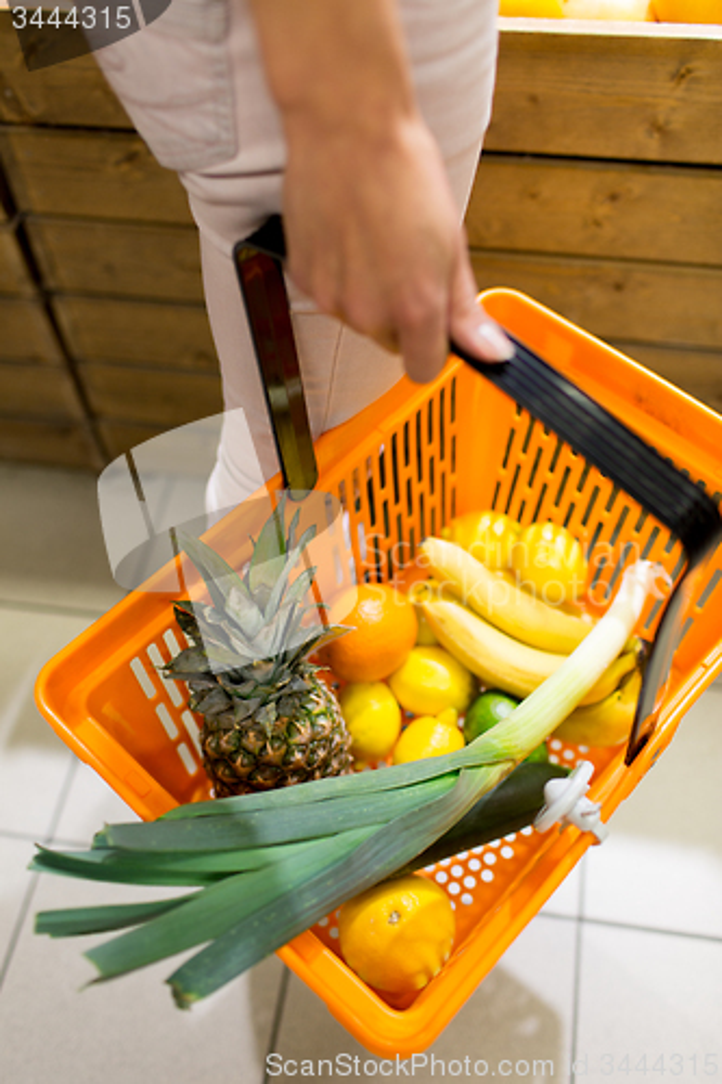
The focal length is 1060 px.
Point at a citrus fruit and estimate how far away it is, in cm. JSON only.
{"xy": [397, 933], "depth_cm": 66.5}
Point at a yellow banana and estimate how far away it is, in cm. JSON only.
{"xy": [497, 651], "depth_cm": 83.6}
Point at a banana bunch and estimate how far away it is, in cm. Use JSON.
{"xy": [519, 638], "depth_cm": 86.8}
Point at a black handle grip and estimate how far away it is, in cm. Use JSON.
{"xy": [606, 458], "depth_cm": 57.1}
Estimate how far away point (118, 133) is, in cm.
92.0
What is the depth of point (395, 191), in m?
0.423
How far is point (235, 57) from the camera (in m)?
0.519
